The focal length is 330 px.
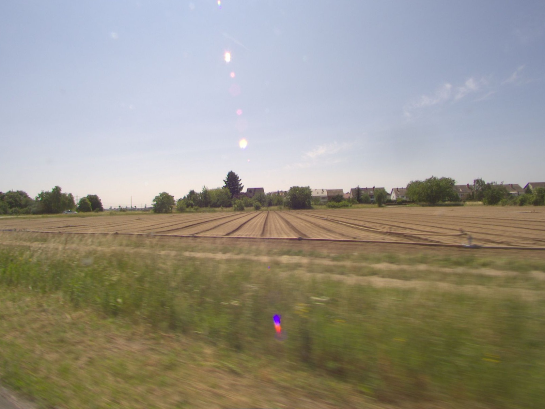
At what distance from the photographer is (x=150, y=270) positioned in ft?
18.1

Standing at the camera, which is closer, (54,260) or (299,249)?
(54,260)

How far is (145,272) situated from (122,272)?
85cm

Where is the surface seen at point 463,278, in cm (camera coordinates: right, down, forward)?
(360, 136, 650)

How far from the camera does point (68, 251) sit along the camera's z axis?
27.5 feet

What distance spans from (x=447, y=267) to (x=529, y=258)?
10.2 ft

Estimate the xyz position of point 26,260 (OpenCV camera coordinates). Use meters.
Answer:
(-6.42, 1.41, 8.40)

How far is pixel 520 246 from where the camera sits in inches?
485

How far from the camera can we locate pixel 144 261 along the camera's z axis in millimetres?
6253

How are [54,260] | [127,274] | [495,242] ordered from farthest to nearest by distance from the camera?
1. [495,242]
2. [54,260]
3. [127,274]

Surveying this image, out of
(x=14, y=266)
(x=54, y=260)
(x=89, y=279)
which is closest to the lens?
(x=89, y=279)

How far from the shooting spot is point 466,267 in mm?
7779

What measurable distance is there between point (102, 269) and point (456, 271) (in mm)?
7017

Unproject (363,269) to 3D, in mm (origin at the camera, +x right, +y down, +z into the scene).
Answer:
(1954, 1339, 7288)

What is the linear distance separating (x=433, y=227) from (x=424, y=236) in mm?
7313

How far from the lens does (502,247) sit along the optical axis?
1182 centimetres

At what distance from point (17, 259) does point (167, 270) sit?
18.5ft

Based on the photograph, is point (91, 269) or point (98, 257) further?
point (98, 257)

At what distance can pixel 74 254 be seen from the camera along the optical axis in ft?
22.5

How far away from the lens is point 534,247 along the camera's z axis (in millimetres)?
11734

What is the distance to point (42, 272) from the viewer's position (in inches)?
265

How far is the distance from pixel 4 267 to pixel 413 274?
9457mm

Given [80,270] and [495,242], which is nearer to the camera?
[80,270]
